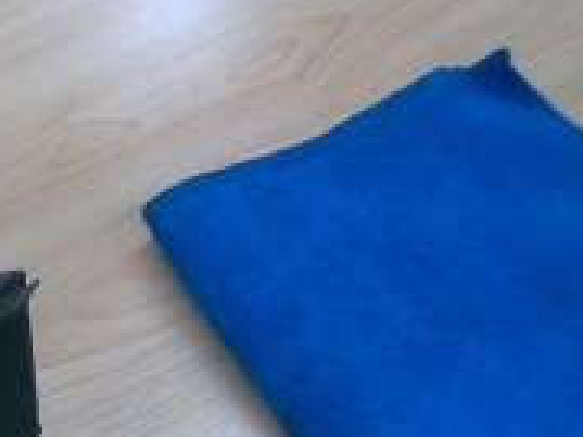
Who's closer to the camera, point (516, 4) or the blue cloth located at (506, 331)?
Answer: The blue cloth located at (506, 331).
Who's closer to the camera, point (219, 21) or point (366, 226)?
Answer: Point (366, 226).
Who's closer to the camera, point (366, 363) or point (330, 102)?
Answer: Point (366, 363).
Who's closer to the camera, point (574, 92) or point (245, 334)?
Answer: Point (245, 334).
